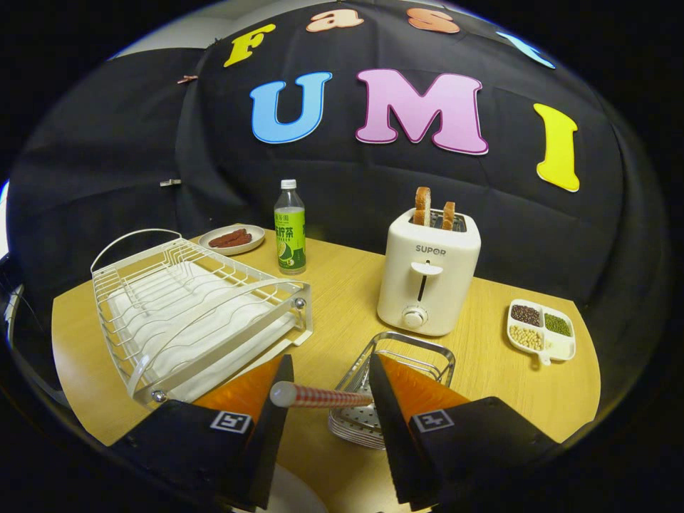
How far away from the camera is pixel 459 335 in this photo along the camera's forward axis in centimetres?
30.3

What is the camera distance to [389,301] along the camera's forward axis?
1.036 feet

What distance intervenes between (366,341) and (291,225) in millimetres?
269

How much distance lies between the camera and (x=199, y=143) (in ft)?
2.607

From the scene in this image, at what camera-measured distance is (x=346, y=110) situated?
0.542 meters

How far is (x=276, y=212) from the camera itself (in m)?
0.424

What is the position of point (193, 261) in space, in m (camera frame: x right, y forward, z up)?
(-0.370, 0.499, -0.009)

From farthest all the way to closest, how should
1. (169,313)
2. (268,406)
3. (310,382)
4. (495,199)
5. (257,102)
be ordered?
(257,102) → (495,199) → (169,313) → (310,382) → (268,406)

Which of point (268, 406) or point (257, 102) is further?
point (257, 102)

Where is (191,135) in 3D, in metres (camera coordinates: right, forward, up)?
(-0.690, 0.772, 0.658)

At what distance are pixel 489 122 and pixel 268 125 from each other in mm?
678

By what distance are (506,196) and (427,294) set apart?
44.3cm

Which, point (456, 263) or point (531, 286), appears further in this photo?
point (531, 286)

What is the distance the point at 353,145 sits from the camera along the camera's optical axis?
0.579m

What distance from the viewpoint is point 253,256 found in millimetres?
562

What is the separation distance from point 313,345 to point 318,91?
2.503 ft

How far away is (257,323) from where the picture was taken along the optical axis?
22.6 cm

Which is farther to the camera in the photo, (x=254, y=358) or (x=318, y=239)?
(x=318, y=239)

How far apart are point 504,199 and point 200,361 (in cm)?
69.5

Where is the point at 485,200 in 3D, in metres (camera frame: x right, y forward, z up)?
(0.370, 0.504, 0.169)

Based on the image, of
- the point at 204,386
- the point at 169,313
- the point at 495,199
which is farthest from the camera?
the point at 495,199

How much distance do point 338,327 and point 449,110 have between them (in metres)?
0.638

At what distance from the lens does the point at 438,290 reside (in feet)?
0.886
